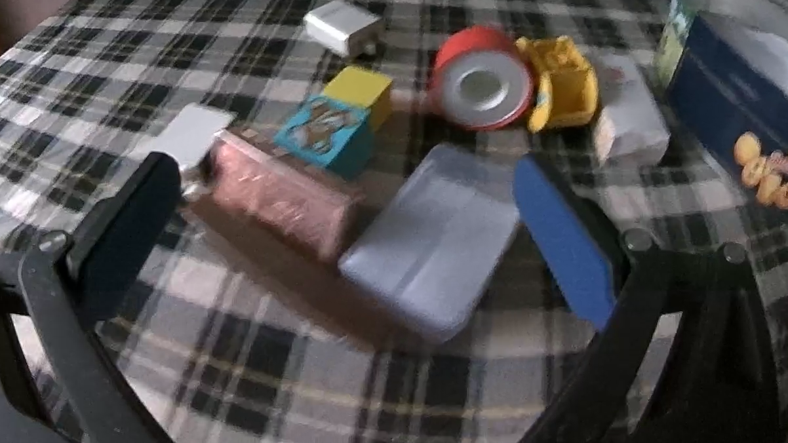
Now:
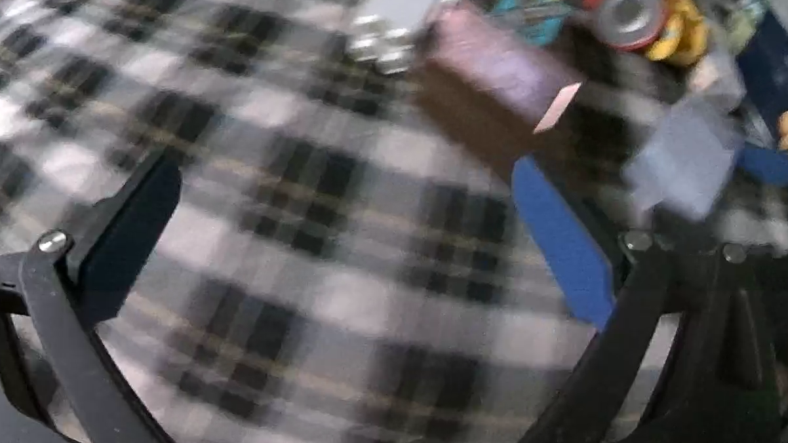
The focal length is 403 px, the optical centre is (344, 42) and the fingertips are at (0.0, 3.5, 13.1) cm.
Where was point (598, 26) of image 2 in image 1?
[448, 109]
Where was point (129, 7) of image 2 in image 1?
[16, 152]
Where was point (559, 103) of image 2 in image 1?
[333, 227]
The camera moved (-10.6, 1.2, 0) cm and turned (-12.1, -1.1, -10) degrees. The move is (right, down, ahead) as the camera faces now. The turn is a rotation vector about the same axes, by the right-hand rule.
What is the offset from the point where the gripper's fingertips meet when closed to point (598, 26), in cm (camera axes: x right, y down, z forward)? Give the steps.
Match in image 1: (448, 109)
Lens distortion: too large to triangulate
Estimated depth ~ 22.7 cm
Right of the camera ~ 16.7 cm
Down from the camera ~ -1.1 cm
Offset = (right, down, depth) - fingertips = (16.7, -1.1, 22.7) - (0.0, 3.5, 13.1) = (16.7, -4.6, 9.6) cm
Would closing now pinch that exact spot? no
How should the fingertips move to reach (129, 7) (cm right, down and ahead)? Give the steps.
Match in image 1: (16, 152)
Lens distortion: too large to triangulate
Estimated depth ~ 21.9 cm
Right of the camera ~ -13.1 cm
Down from the camera ~ -2.1 cm
Offset = (right, down, depth) - fingertips = (-13.1, -2.1, 21.9) - (0.0, 3.5, 13.1) = (-13.1, -5.6, 8.8) cm
Would closing now pinch that exact spot? no
